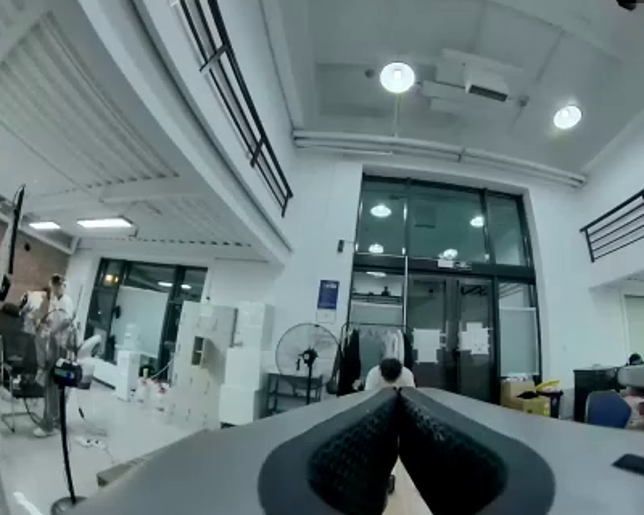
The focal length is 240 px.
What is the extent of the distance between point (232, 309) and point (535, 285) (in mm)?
5594

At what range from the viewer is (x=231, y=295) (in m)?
4.275

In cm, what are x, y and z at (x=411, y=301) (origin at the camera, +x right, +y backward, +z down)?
(154.0, -403.4, 78.4)

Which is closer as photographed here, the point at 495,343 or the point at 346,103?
the point at 495,343

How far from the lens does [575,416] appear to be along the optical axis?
2.166 m

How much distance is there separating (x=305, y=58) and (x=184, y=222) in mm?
3381

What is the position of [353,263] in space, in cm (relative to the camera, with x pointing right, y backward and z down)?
(54.8, -435.0, 9.8)

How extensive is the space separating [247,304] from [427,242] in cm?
336.1

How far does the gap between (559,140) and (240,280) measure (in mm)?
7154

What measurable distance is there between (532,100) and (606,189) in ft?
8.237

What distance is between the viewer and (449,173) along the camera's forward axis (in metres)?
4.325

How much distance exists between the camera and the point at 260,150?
10.948 feet

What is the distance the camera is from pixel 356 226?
14.481 feet

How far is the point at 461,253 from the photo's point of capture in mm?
4213

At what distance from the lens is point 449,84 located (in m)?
3.265

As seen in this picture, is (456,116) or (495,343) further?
(456,116)

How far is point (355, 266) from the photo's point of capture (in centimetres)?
437.7

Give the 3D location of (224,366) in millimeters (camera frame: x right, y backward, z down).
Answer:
(-1505, -3535, 1564)

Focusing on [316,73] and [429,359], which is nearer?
[429,359]

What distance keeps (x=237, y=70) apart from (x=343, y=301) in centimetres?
343.5

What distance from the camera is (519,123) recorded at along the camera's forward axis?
3620 millimetres
